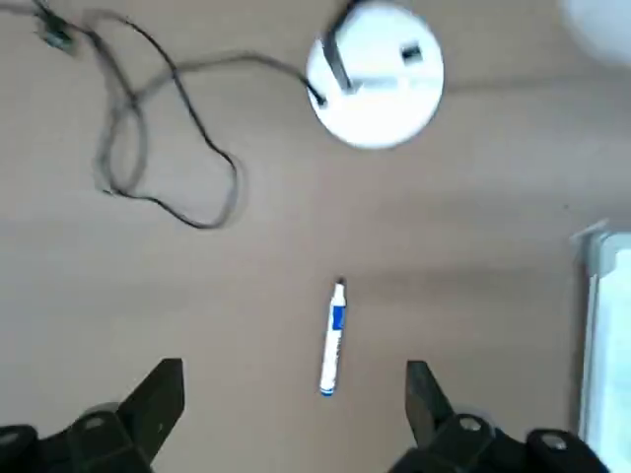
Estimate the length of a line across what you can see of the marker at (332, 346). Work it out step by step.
Actual size ≈ 13.6 cm
Edge pixels: (326, 395), (341, 278)
Size in pixels = √((341 - 326)² + (395 - 278)²) = 118 px
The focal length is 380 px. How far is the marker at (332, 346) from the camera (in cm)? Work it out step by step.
Depth = focal length × actual size / size in pixels = 380 × 13.6 / 118 = 43.8 cm
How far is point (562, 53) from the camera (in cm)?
39.3
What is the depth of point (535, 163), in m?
0.41
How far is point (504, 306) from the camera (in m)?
0.42
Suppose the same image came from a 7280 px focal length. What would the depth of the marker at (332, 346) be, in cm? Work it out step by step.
Depth = focal length × actual size / size in pixels = 7280 × 13.6 / 118 = 839.1 cm
